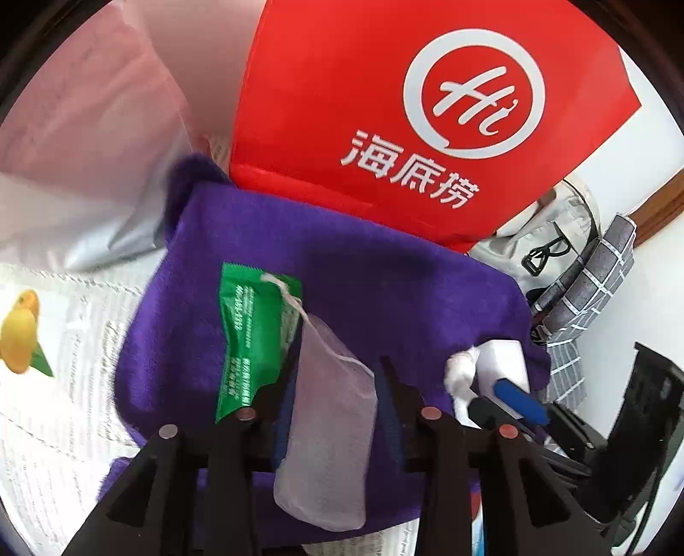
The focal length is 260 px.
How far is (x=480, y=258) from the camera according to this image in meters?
0.274

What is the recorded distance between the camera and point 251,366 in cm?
14.2

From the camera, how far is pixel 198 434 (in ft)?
0.236

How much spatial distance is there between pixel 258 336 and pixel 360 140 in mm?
126

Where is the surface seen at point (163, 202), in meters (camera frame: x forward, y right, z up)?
(0.131, -0.108, 0.059)

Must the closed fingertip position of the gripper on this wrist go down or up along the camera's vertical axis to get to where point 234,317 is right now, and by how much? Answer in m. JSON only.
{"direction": "up", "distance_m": 0.023}

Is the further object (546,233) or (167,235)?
(546,233)

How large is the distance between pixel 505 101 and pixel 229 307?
7.74 inches

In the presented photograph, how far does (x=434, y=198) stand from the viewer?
0.541 ft

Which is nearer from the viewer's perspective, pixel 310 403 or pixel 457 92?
pixel 457 92

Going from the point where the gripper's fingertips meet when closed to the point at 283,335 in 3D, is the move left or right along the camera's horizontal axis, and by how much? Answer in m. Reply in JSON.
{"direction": "left", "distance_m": 0.032}

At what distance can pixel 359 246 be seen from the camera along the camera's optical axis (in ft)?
0.612

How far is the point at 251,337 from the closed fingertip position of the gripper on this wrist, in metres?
0.054

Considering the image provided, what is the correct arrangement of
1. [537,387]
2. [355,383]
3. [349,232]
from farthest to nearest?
[537,387] → [349,232] → [355,383]

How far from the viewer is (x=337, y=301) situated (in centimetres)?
18.5

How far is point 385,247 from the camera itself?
19.3 cm

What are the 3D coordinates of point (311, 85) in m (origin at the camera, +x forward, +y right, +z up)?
(0.095, -0.013, 0.101)

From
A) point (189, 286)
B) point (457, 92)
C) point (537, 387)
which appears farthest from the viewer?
point (537, 387)

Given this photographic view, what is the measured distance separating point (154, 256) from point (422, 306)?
0.213 meters

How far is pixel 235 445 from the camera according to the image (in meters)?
0.064

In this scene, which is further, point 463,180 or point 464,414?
point 464,414

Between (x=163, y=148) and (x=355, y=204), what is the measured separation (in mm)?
131

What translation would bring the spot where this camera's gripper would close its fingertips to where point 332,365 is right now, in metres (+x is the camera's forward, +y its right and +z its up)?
(0.030, -0.003, -0.008)

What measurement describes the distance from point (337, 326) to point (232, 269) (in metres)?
0.079

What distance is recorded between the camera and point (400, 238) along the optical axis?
19.5 centimetres

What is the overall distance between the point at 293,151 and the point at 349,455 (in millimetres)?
184

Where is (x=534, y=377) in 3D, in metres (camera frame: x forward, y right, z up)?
(0.214, 0.210, -0.086)
